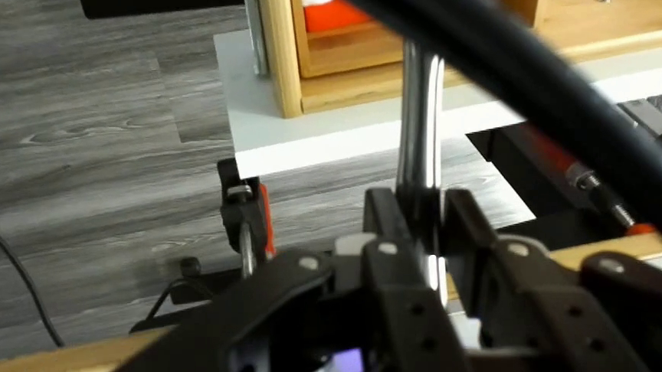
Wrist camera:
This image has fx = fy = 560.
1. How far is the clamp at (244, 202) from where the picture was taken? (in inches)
13.3in.
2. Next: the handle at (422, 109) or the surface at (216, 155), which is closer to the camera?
The handle at (422, 109).
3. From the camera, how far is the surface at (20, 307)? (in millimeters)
1412mm.
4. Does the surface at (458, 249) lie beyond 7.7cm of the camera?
Yes.
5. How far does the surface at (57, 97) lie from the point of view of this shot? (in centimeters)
109.3cm.
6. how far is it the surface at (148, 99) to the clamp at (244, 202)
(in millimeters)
882mm.
